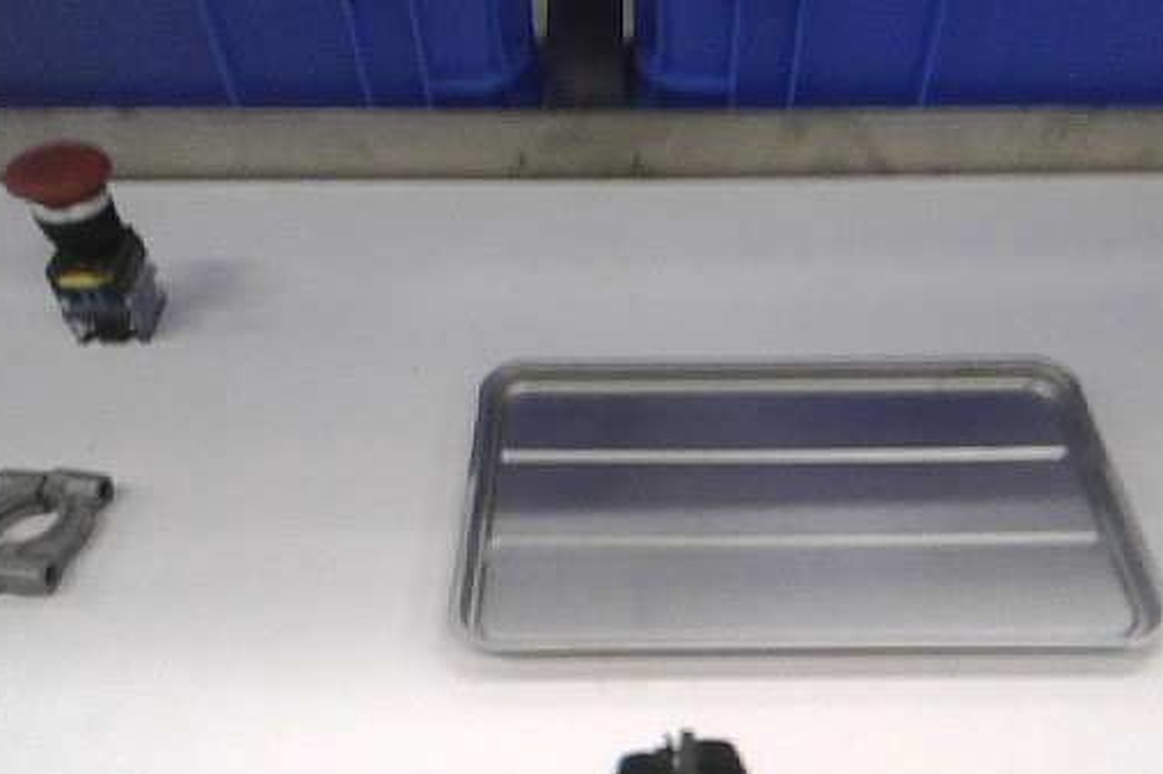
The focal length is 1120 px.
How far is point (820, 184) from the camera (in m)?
0.570
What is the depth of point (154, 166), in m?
0.564
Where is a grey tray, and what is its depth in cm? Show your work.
Location: (662, 504)
Edge pixels: (467, 508), (1124, 505)
Apparent size = sqrt((1124 - 467)**2 + (508 - 505)**2) = 657 px
Physical size ~ 23.7 cm
Depth = focal length * physical size / apparent size = 1120 * 23.7 / 657 = 40.4 cm
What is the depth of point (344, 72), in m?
0.538
